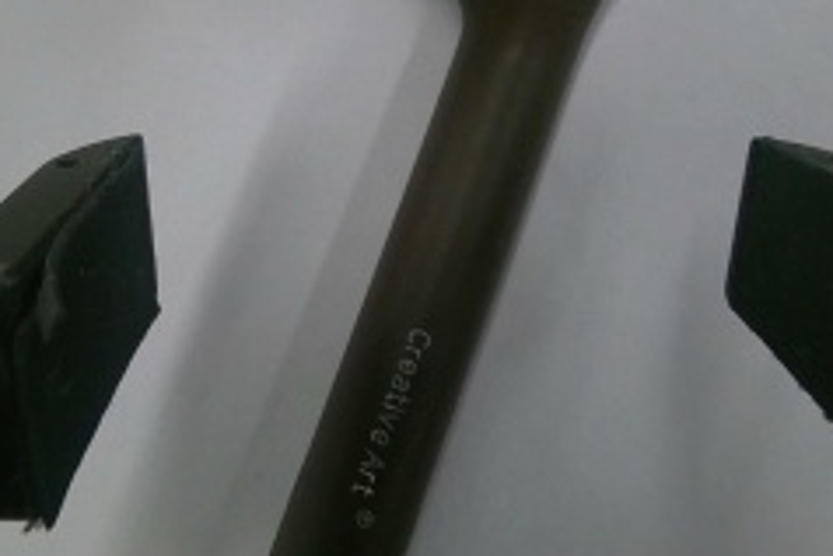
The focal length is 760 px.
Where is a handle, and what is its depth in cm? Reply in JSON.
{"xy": [407, 358], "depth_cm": 11.3}
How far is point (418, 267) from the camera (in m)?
0.116
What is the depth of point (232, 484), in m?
0.131
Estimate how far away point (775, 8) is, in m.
0.133
